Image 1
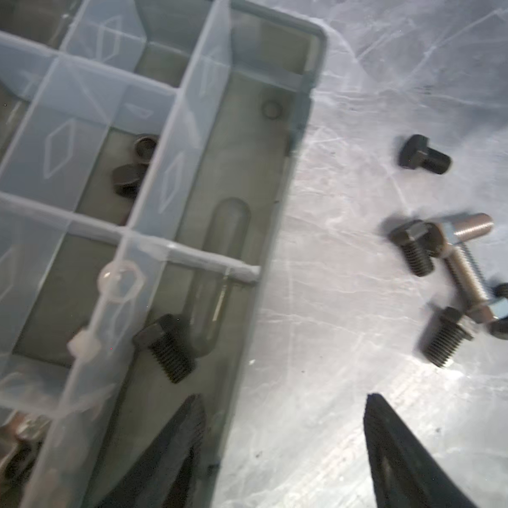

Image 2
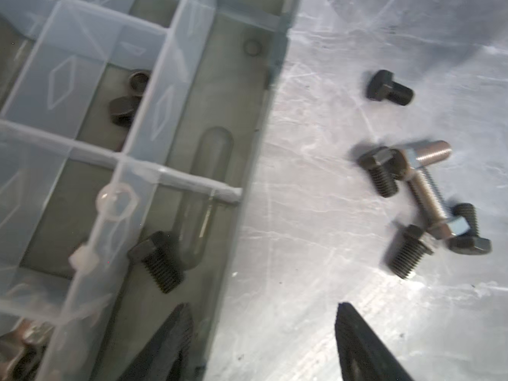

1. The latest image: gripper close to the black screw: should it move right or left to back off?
right
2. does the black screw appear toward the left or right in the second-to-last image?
left
